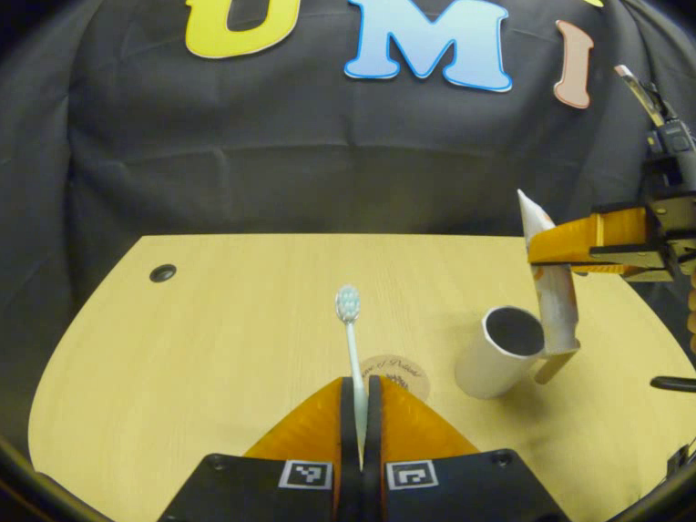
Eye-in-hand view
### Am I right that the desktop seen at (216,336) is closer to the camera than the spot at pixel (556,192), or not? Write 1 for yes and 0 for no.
1

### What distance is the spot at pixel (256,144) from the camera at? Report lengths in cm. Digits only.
59.7

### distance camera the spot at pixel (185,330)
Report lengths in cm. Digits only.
40.3

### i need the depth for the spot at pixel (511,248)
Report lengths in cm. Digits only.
60.5

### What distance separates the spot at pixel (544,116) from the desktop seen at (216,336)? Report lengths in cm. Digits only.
94.9

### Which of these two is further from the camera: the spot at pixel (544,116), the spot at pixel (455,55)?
spot at pixel (544,116)

